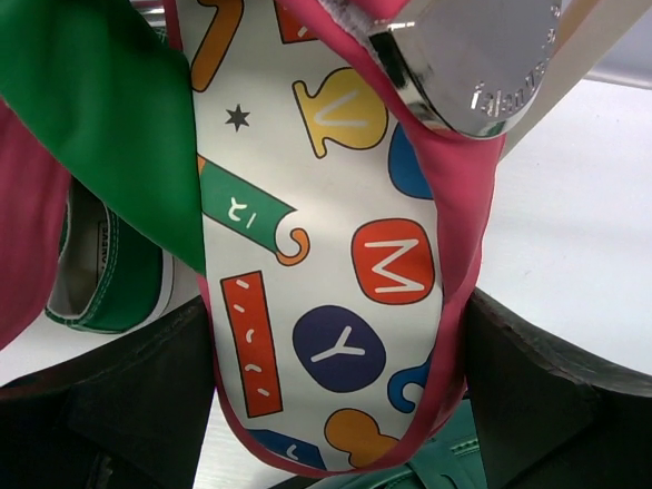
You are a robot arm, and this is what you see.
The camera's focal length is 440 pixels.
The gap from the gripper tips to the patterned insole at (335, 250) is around 0.044 meters.
